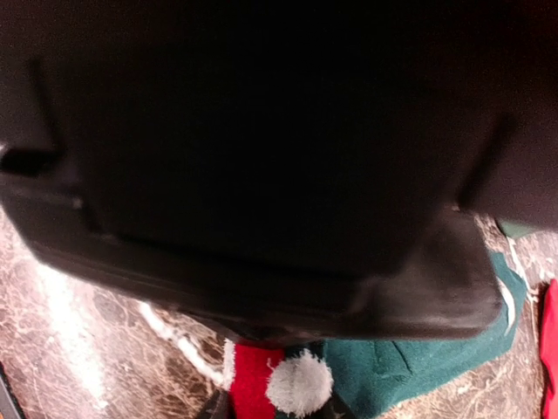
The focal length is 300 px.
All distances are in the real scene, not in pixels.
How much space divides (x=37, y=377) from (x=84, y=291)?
0.041 meters

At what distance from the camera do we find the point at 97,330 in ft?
0.266

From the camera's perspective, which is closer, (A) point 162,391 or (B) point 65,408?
(A) point 162,391

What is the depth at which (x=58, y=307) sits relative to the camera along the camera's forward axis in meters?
0.077

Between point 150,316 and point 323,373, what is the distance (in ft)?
0.185

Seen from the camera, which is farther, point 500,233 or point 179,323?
point 500,233

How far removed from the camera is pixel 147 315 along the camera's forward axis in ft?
0.287

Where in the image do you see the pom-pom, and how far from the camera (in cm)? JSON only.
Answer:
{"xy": [298, 384], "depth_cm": 6.9}

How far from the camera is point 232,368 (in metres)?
0.077

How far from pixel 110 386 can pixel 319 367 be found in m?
0.071

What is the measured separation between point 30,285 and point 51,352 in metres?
0.024

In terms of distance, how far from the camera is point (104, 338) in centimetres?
8.2

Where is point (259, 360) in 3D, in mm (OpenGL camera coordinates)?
(-3, -41, -75)

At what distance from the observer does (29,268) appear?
0.243ft

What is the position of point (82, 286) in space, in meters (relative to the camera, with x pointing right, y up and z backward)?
(-0.060, -0.024, -0.080)

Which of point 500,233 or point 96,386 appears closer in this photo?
point 96,386

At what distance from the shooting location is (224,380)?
78 millimetres

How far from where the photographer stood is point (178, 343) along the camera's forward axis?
9.0 cm
